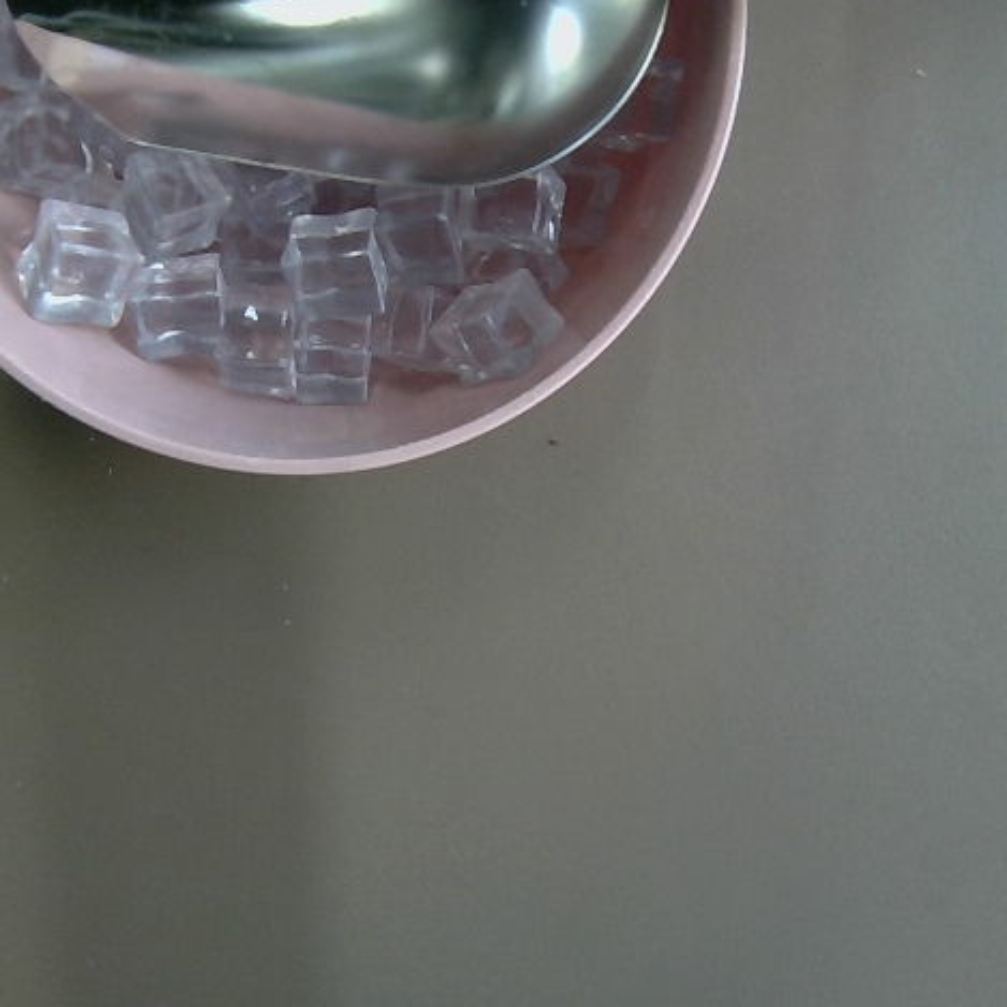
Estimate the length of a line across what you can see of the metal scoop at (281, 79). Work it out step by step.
True size ≈ 13.8 cm
Edges: (54, 79), (636, 79)
Apparent size = 636 - 54 = 582 px
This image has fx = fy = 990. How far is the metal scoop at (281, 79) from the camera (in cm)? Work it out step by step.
Depth = focal length · true size / apparent size = 990 · 13.8 / 582 = 23.5 cm
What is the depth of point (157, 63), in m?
0.231
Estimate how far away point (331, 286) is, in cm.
26.4
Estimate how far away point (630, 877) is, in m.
0.341
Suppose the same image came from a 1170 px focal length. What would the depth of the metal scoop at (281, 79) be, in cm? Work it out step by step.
Depth = focal length · true size / apparent size = 1170 · 13.8 / 582 = 27.7 cm
